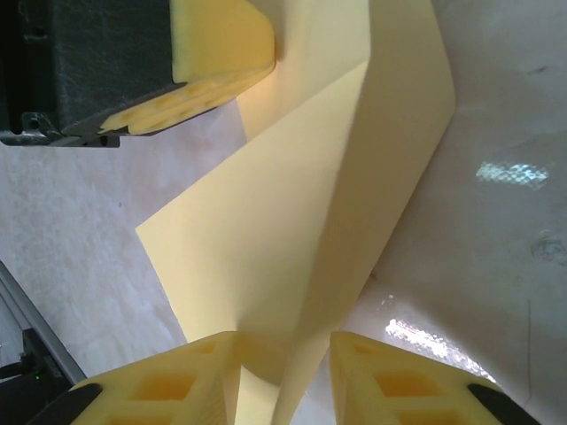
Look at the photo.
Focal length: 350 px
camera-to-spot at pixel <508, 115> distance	3.4 inches
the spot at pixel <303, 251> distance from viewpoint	3.2 inches
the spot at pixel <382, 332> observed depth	4.5 inches
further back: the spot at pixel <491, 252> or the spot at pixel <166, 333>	The spot at pixel <166, 333>
